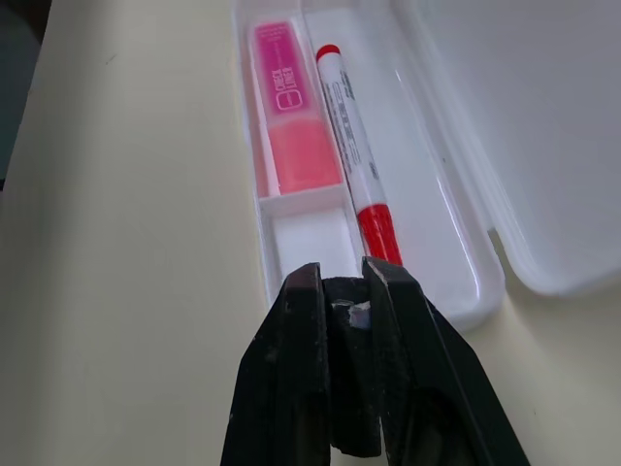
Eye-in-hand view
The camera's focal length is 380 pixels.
The spot at (173, 27) and the marker near (347, 131): which is further from the camera? Answer: Probably the spot at (173, 27).
What's the straight distance from the spot at (317, 179) over to the highlighter near (288, 125)? A rough figure will do. Answer: ~3 centimetres
Estimate depth: the spot at (253, 32). A rough figure will do. Answer: Depth: 20 centimetres.
Could you tell me how far apart the spot at (37, 97) and the marker near (347, 131) really are? A rough figure will do. Answer: My estimate is 17 centimetres.
What's the z-distance of the highlighter near (288, 125) from the camera? A rough figure will do. Answer: Roughly 17 centimetres from the viewpoint.
